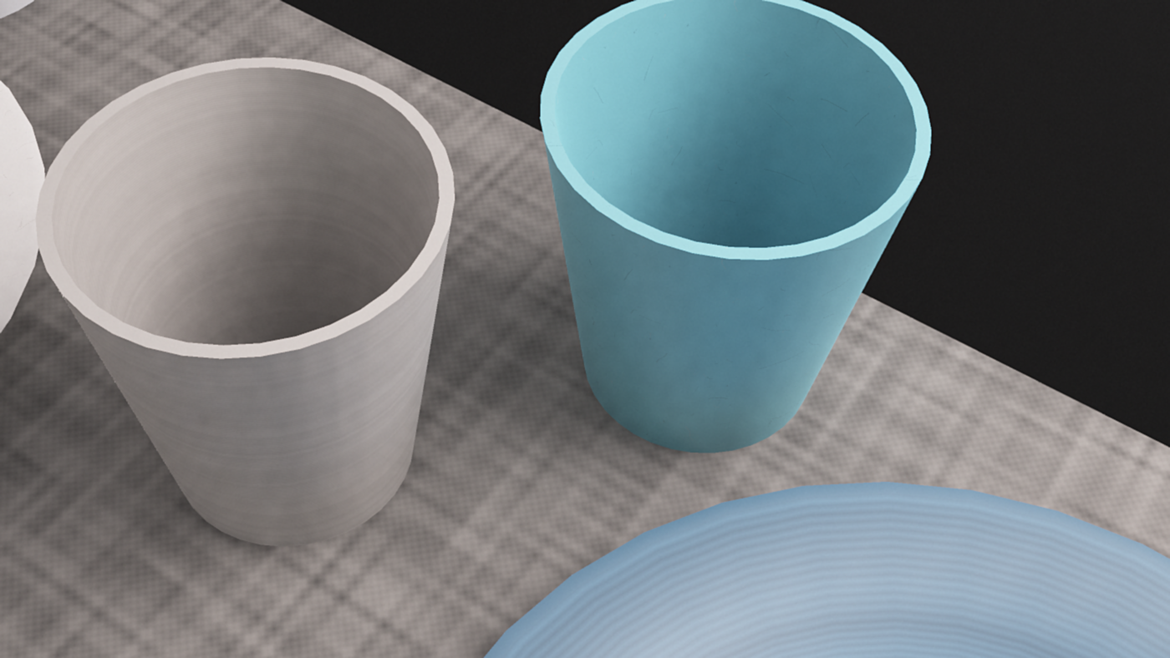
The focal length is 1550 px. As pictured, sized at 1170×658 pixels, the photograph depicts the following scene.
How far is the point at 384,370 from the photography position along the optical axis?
12.08 inches

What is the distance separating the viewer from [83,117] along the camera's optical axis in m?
0.44

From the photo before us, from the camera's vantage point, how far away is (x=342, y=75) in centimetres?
32.7

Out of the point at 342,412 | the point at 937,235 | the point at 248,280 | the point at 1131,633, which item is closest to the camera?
the point at 342,412

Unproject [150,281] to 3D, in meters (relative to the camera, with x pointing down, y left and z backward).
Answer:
(-0.010, 0.096, -0.343)

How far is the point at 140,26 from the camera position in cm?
46.2

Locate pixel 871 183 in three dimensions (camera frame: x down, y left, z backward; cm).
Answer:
(-3.3, -6.4, -34.9)

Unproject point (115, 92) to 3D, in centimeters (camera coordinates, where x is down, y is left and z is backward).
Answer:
(-6.8, 13.4, -44.4)

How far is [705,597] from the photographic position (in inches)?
13.15

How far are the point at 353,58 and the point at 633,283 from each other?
0.17m

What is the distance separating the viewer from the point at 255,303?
1.215 ft

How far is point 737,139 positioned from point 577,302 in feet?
0.19

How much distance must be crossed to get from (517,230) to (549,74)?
9.1 cm

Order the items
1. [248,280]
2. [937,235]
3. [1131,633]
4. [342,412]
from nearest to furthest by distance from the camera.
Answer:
1. [342,412]
2. [1131,633]
3. [248,280]
4. [937,235]

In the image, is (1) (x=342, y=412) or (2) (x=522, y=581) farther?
(2) (x=522, y=581)

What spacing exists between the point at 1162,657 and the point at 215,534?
0.21m

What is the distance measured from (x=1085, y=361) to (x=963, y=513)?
0.57 meters

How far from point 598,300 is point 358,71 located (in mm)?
152

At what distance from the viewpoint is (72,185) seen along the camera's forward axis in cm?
31.0

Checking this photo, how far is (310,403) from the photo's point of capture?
0.30 meters

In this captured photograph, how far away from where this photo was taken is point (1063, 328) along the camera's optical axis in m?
0.87

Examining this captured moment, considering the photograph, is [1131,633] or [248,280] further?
[248,280]

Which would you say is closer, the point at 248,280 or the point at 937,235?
the point at 248,280
